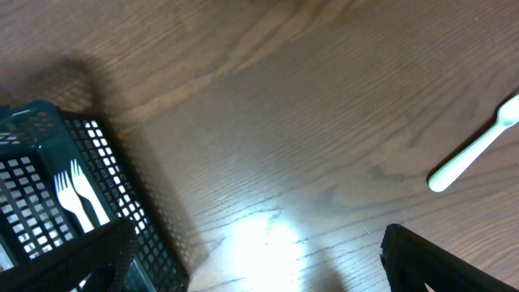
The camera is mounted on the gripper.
the fork located at (69, 199) distance (gripper tips):
35.1 cm
the white spoon left-right relation to gripper:
right
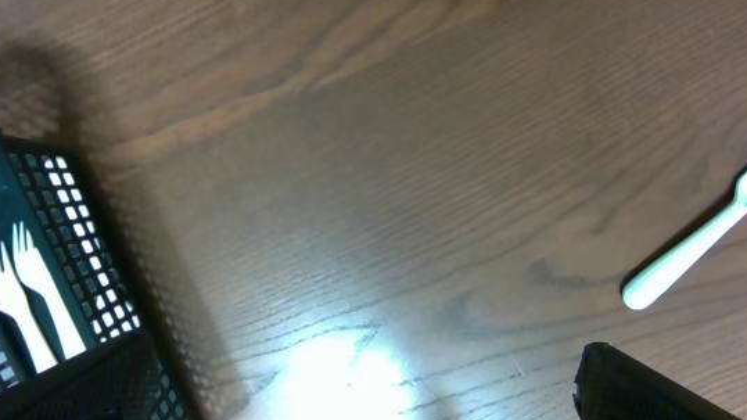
the white fork located at (32, 272) distance (gripper tips):
33.9 cm
